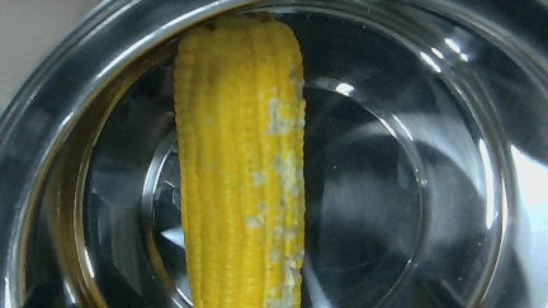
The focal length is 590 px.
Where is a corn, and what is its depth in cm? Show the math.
Pixel: (239, 64)
Edges: (182, 201), (303, 201)
Size in the image = 303 − 182 = 121 px
Actual size ≈ 4.7 cm
Depth = focal length × actual size ÷ size in the image = 590 × 4.7 ÷ 121 = 22.9 cm
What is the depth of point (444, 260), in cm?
27.2
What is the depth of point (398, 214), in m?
0.279
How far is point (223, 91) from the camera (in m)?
0.213
